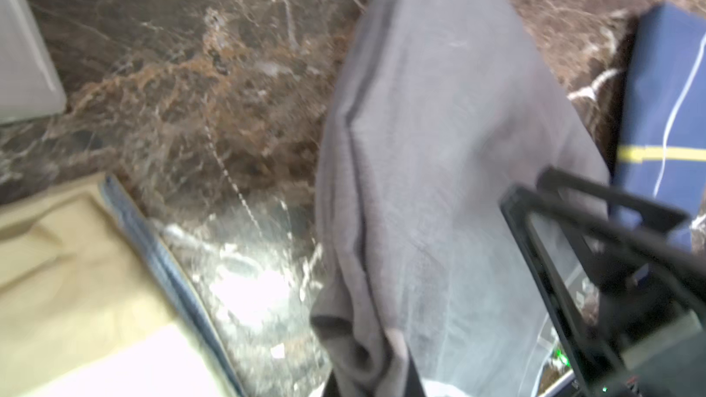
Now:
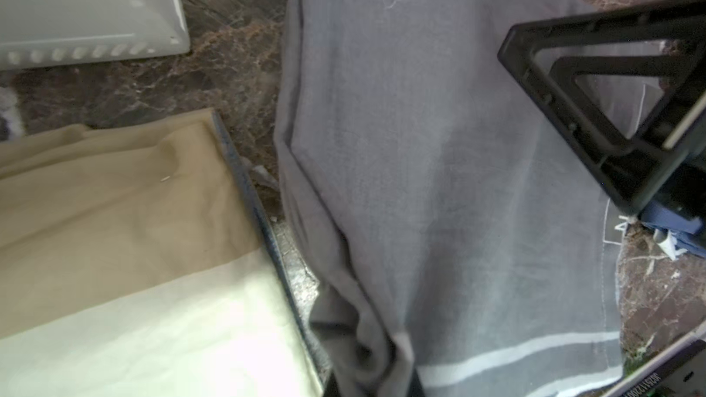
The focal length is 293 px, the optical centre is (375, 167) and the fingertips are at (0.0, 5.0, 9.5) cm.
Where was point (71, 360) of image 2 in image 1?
out of view
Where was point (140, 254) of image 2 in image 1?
[23, 353]
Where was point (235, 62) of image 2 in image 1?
[128, 116]
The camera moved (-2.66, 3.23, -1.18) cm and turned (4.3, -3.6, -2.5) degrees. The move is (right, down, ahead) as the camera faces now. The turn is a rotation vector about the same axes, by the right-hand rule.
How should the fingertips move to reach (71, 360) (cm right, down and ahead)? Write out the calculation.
Same point in image 1: out of view, so can't triangulate
Depth ≈ 11.4 cm
Right of the camera ≈ -11.9 cm
Down from the camera ≈ 7.1 cm
Offset = (right, down, depth) - fingertips = (-11.9, 7.1, 11.4) - (0.0, 5.0, 9.5) = (-11.9, 2.1, 1.9) cm
If I closed now, would that point be between the fingertips? no
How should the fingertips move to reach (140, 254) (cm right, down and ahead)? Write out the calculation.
Same point in image 1: (23, 353)
Lens distortion: small
With the camera's turn undone = (23, 353) rotated by (-4.3, 3.6, 2.5) degrees = (42, 355)
Shift in y = 355 - 254 = 101 px
Pixels from centre = 355 - 167 = 188 px
Depth = (focal length * move down - pixels from centre * move ahead) / shift = (293 * 3.23 - 188 * (-1.18)) / 101 = (946.39 - (-221.84)) / 101 = 1168.23 / 101 = 11.6 cm
Right of the camera ≈ -9.3 cm
Down from the camera ≈ 3.2 cm
Offset = (right, down, depth) - fingertips = (-9.3, 3.2, 11.6) - (0.0, 5.0, 9.5) = (-9.3, -1.8, 2.1) cm
If I closed now, would that point be between the fingertips? no
